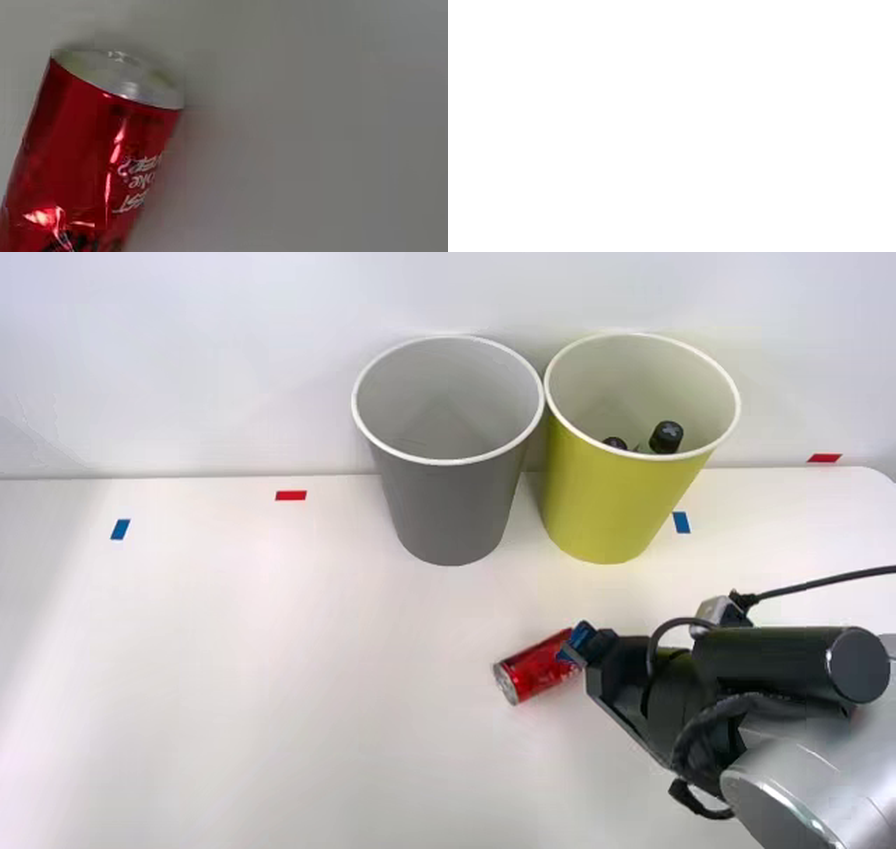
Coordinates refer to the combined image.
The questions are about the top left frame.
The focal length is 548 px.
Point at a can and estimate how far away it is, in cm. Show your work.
Location: (85, 194)
Opposite edges: (14, 164), (139, 213)
Size in pixels = √((139 - 14)² + (213 - 164)²) = 134 px
Actual size ≈ 4.9 cm
Distance from the camera = focal length × actual size / size in pixels = 548 × 4.9 / 134 = 20.0 cm
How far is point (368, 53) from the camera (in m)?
0.188
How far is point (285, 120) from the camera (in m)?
0.203
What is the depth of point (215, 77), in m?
0.213
